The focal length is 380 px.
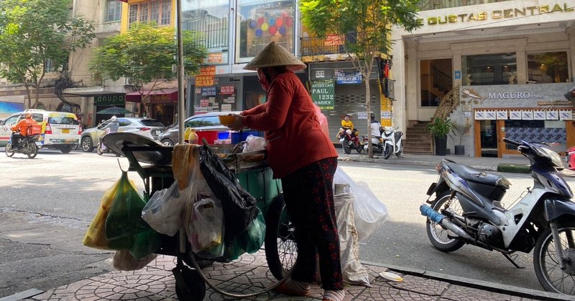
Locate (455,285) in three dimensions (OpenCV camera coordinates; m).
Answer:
(1.28, 1.03, 2.92)

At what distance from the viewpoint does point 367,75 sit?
46.0ft

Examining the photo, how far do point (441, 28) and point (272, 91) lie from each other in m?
15.6

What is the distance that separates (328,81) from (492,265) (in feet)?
47.0

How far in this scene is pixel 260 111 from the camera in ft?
8.89

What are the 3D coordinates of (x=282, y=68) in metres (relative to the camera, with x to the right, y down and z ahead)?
(-0.03, -0.56, 2.62)

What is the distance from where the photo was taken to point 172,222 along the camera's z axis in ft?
7.43

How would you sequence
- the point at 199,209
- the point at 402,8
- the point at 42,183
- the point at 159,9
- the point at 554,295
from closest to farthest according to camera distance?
1. the point at 199,209
2. the point at 554,295
3. the point at 42,183
4. the point at 402,8
5. the point at 159,9

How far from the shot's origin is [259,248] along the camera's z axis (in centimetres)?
250

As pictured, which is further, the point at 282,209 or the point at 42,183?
the point at 42,183

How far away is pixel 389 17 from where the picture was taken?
13109mm

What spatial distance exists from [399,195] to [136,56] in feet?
56.5

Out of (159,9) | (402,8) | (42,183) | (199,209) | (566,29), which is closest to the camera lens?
(199,209)

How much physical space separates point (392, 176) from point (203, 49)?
14.1 m

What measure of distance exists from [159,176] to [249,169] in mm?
607

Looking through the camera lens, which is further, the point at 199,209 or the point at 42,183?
the point at 42,183

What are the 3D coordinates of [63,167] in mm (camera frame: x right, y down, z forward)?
(-6223, 469, 10672)

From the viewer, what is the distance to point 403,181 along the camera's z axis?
27.0 feet

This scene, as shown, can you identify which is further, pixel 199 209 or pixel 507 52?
pixel 507 52

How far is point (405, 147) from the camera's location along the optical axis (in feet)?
57.0

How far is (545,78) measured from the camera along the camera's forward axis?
16688mm

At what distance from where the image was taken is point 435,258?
148 inches

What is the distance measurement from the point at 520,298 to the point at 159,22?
78.2 feet
